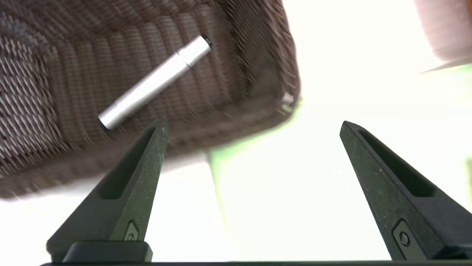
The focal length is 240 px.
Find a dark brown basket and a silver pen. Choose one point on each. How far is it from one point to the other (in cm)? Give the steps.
Dark brown basket: pixel (55, 74), depth ~ 28.9 cm
Silver pen: pixel (155, 81), depth ~ 27.4 cm
Difference across the image ~ 12.8 cm
Depth difference = 28.9 - 27.4 = 1.5 cm
Straight-line distance = sqrt(difference across the image**2 + depth difference**2) = sqrt(12.8**2 + 1.5**2) = 12.9 cm
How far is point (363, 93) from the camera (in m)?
0.270
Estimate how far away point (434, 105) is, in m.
0.264
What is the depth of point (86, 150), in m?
0.267
